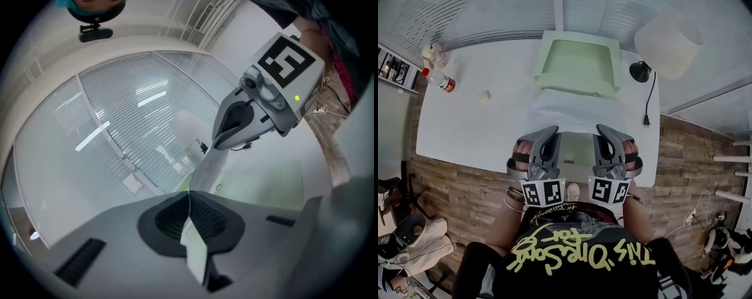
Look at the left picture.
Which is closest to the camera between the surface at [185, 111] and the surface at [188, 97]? surface at [185, 111]
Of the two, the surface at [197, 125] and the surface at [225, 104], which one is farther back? surface at [197, 125]
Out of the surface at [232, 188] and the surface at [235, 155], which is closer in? surface at [232, 188]
